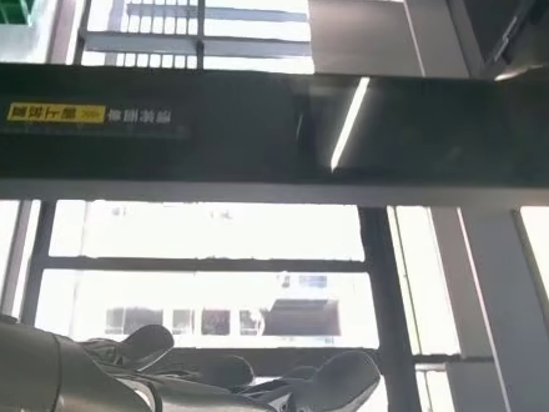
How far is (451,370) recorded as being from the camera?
3.218 meters

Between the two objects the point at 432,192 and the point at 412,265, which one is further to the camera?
the point at 412,265

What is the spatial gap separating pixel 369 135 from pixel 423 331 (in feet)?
10.160

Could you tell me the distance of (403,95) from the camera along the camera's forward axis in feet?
1.938

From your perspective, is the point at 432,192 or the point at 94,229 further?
the point at 94,229

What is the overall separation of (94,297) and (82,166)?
311.0cm

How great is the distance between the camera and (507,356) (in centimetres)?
313.5

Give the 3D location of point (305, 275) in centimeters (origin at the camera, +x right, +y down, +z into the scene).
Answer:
(19.4, 45.6, 353.5)

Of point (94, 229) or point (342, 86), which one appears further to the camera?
point (94, 229)

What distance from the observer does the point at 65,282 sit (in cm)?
338.7

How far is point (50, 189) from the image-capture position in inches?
19.61

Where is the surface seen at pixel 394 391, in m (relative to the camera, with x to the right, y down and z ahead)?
(0.704, 1.093, 3.172)

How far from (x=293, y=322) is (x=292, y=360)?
236 mm

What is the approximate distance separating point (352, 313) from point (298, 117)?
9.813ft

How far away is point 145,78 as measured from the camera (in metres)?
0.559

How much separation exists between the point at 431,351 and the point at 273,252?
1.160m

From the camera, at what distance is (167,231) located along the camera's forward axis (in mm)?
3648

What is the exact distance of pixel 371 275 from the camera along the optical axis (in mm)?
3550

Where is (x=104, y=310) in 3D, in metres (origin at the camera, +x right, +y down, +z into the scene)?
(-1.093, 0.669, 3.343)

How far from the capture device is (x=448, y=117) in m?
0.583

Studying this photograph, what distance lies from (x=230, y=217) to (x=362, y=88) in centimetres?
317.0
